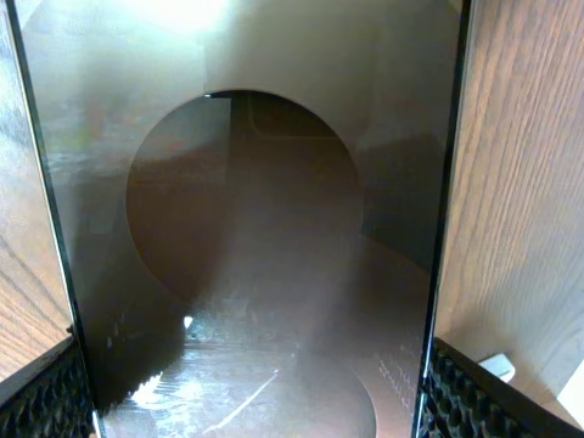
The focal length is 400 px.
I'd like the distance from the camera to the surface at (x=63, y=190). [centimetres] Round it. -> I'd say 8 cm.
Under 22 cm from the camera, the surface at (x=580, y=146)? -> No
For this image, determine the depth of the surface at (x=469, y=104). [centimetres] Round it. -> About 26 cm from the camera.
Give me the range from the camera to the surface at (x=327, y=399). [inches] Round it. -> Its depth is about 4 in.
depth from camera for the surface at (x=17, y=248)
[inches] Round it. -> Close to 8 in.
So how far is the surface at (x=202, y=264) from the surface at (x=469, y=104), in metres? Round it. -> 0.24 m
